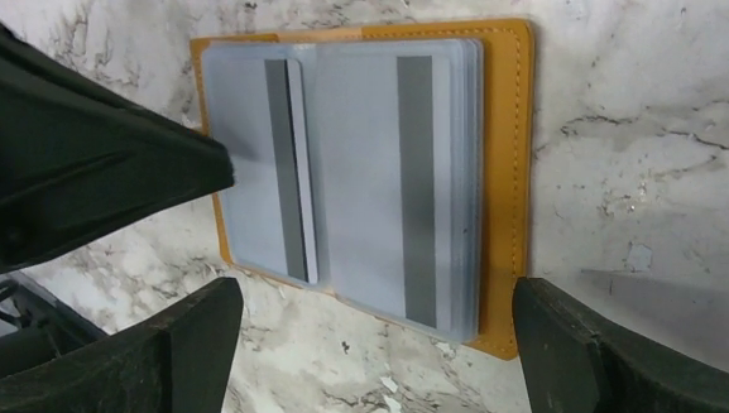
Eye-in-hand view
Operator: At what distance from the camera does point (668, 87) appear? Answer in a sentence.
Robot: The camera depth at point (668, 87) is 126 millimeters.
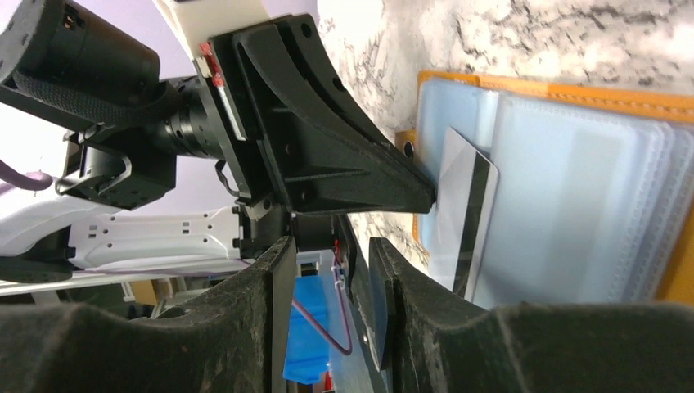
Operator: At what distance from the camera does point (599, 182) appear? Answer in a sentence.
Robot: The camera depth at point (599, 182) is 83 millimeters.
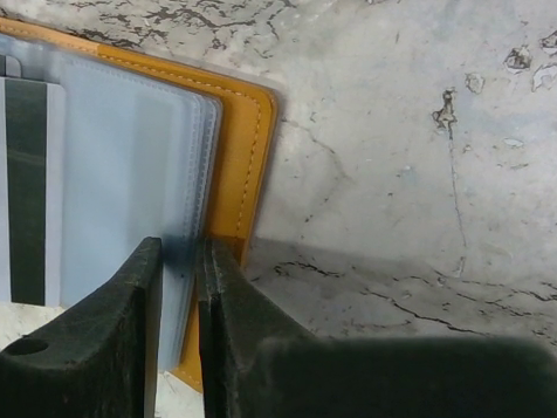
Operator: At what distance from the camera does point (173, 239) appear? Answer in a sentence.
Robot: The camera depth at point (173, 239) is 146 millimeters.
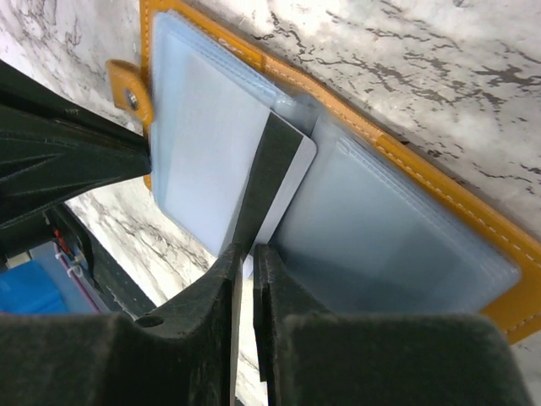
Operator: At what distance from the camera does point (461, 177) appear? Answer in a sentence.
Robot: The camera depth at point (461, 177) is 91 millimeters.
